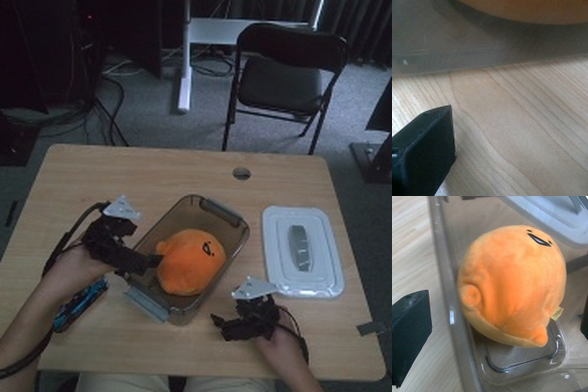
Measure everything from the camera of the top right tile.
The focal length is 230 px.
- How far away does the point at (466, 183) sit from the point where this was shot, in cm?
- 9.7 cm.
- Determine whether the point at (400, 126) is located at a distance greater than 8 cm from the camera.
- Yep.
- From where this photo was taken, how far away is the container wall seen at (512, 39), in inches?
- 4.1 in.
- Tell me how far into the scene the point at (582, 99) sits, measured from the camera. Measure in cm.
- 10.8 cm.
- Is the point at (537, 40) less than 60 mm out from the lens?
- Nope.
